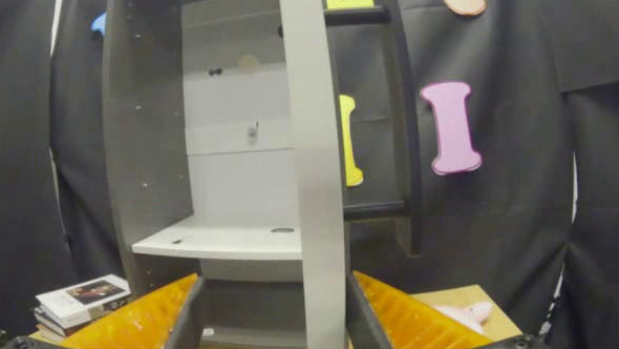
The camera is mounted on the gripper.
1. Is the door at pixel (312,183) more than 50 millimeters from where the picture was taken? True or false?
true
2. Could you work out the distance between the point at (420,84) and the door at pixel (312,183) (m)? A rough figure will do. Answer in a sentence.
The straight-line distance between the point at (420,84) and the door at pixel (312,183) is 0.90 meters.
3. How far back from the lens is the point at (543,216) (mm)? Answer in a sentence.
From where the picture was taken, the point at (543,216) is about 868 millimeters away.
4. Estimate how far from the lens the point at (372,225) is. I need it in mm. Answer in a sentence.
The point at (372,225) has a depth from the camera of 947 millimeters.
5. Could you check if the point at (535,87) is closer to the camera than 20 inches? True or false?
false
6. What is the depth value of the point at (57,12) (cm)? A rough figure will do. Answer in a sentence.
The z-distance from the camera to the point at (57,12) is 82 centimeters.
